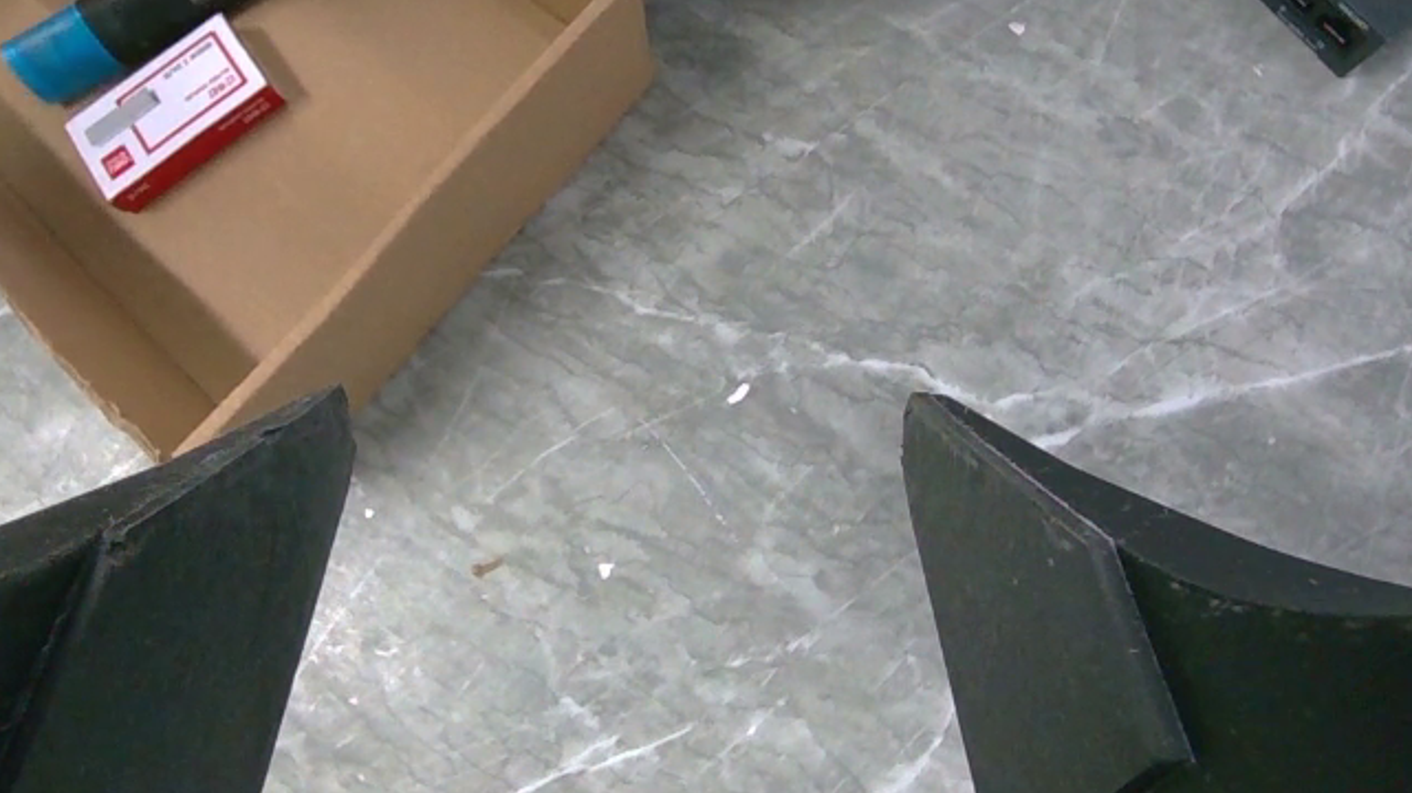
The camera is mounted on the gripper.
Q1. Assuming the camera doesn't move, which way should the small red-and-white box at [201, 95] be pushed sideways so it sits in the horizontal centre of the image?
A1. right

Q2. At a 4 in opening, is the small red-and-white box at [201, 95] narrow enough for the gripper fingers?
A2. Yes

